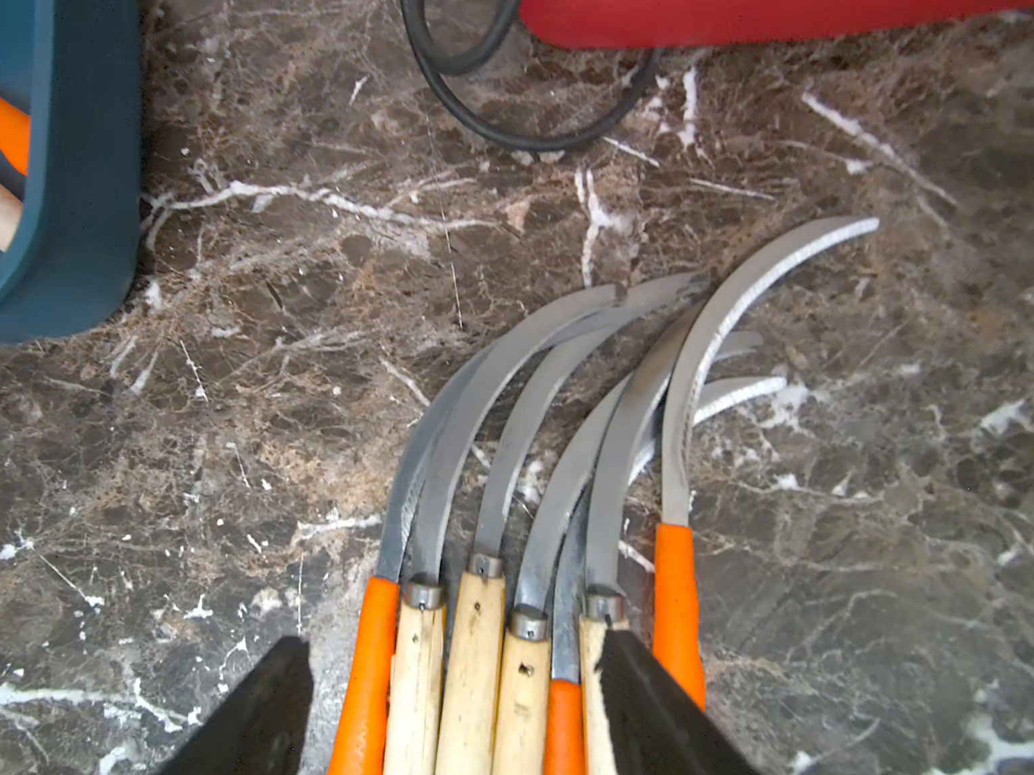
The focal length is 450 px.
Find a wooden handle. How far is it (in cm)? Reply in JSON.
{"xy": [465, 751], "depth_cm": 18.2}
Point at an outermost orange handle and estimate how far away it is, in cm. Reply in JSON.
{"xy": [357, 765], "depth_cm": 19.7}
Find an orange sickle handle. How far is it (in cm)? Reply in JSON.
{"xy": [675, 645], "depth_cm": 19.0}
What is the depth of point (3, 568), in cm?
23.7
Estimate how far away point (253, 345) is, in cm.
23.6
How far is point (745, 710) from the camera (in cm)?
19.9
